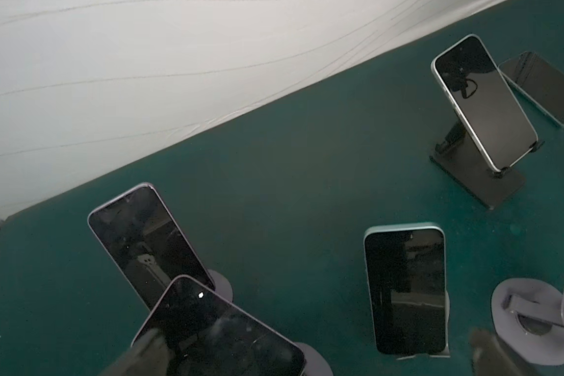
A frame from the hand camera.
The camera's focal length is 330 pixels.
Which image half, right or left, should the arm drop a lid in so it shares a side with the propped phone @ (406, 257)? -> right
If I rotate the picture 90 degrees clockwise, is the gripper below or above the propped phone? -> above
